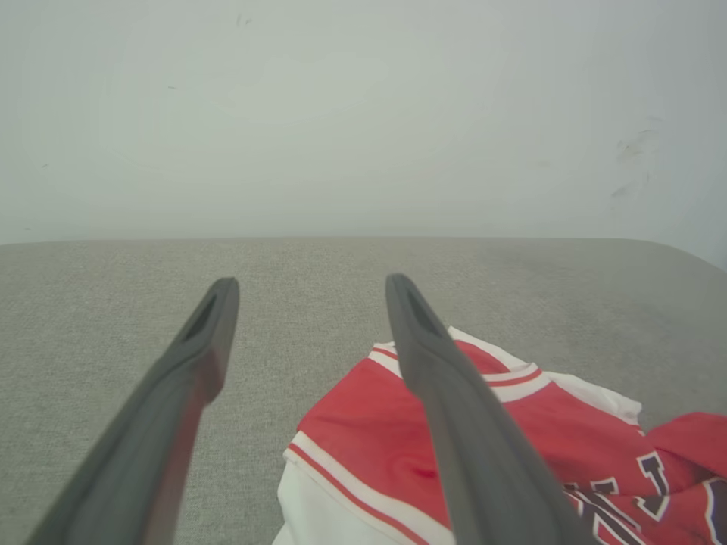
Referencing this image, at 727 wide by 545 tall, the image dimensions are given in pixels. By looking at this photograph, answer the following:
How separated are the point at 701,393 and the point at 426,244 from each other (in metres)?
0.305

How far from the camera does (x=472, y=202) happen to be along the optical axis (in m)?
0.735

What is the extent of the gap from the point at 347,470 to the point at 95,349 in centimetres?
21.9

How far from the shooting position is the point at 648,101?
70.3 cm

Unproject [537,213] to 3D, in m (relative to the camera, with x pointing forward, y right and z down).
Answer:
(0.784, 0.352, -0.120)

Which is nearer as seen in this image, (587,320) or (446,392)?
(446,392)

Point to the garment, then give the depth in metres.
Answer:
[377, 438], 0.230 metres

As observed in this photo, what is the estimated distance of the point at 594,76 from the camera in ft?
2.141

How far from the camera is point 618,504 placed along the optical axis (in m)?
0.213

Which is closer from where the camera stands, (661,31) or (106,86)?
(106,86)

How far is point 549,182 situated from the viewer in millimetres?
750

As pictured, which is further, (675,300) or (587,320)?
(675,300)

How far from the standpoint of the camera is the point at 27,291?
33.0cm

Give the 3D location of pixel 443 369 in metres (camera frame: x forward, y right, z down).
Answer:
(0.077, 0.016, 0.019)

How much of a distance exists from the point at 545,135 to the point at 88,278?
746 millimetres

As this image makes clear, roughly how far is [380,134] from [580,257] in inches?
13.91

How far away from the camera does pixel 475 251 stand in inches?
19.92

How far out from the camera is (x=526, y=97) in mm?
645
